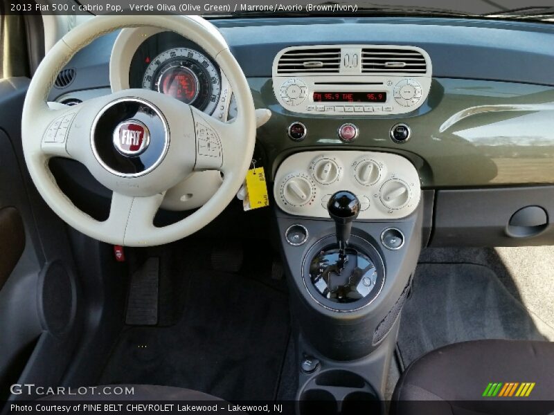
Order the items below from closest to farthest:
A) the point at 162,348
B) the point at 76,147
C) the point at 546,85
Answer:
the point at 76,147
the point at 546,85
the point at 162,348

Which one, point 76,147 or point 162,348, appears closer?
point 76,147

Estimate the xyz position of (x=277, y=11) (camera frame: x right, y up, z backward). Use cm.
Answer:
(0, 61, -172)

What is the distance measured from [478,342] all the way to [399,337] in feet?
2.64

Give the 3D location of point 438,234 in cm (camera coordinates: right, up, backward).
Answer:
(53, -9, -181)

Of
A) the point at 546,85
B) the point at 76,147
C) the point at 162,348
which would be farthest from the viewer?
the point at 162,348

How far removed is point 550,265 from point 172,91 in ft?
5.68

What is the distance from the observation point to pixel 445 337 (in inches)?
86.2

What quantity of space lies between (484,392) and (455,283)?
1089mm

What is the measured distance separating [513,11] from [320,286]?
100cm

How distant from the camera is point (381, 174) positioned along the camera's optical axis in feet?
5.22

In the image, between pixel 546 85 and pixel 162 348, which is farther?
pixel 162 348

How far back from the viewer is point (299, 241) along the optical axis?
1.65 m

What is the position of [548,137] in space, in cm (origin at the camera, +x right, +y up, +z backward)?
(76, 20, -155)

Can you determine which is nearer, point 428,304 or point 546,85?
point 546,85

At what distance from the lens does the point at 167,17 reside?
117 centimetres

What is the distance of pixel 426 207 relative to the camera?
5.73 feet

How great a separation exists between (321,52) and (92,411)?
108 cm

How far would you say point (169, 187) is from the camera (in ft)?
4.00

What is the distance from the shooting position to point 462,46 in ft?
5.08

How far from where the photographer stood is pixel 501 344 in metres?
1.37

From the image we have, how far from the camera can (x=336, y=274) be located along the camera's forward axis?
1.59 metres

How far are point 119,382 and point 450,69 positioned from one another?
1.58 meters
